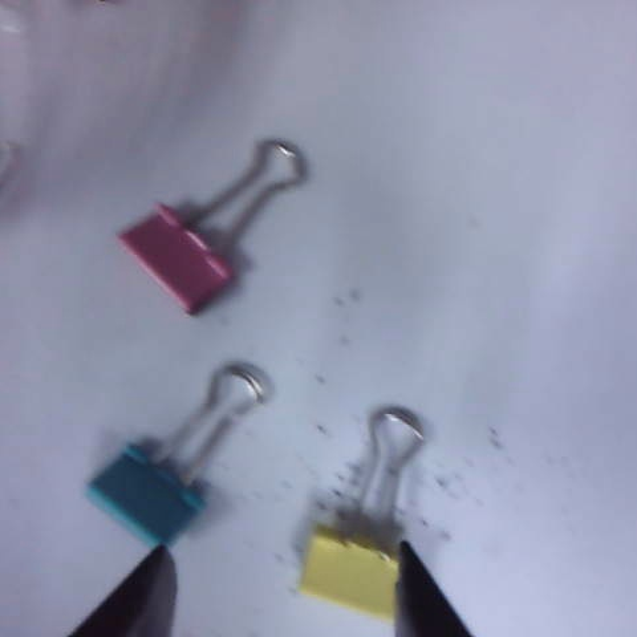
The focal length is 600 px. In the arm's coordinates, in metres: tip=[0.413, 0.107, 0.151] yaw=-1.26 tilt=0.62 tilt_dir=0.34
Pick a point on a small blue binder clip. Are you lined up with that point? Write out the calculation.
Small blue binder clip: pixel (150, 496)
Going straight down, the gripper lands at: (319, 474)
Error right in the picture ≈ -0.041 m
Error up in the picture ≈ -0.005 m
Picture right, in the arm's axes = (cos(yaw), sin(yaw)) = (cos(-1.26), sin(-1.26)) = (0.306, -0.952)
Picture up, in the arm's axes = (-sin(yaw), cos(yaw)) = (0.952, 0.306)
Move = error right · picture right + error up · picture up = -0.041 · (0.306, -0.952) + (-0.005) · (0.952, 0.306) = (-0.017, 0.038) m
Goal = tip + move = (0.413, 0.107) + (-0.017, 0.038) = (0.396, 0.145) m
Length of the move = √((-0.017)² + 0.038²) = 0.042 m
Lined up (within 0.02 m)? 0.042 ≥ 0.02, so no
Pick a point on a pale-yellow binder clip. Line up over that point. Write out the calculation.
Pale-yellow binder clip: pixel (352, 563)
Going straight down, the gripper lands at: (319, 474)
Error right in the picture ≈ 0.009 m
Error up in the picture ≈ -0.020 m
Picture right, in the arm's axes = (cos(yaw), sin(yaw)) = (cos(-1.26), sin(-1.26)) = (0.306, -0.952)
Picture up, in the arm's axes = (-sin(yaw), cos(yaw)) = (0.952, 0.306)
Move = error right · picture right + error up · picture up = 0.009 · (0.306, -0.952) + (-0.020) · (0.952, 0.306) = (-0.016, -0.015) m
Goal = tip + move = (0.413, 0.107) + (-0.016, -0.015) = (0.397, 0.092) m
Length of the move = √((-0.016)² + (-0.015)²) = 0.022 m
Lined up before moving (within 0.02 m)? 0.022 ≥ 0.02, so no
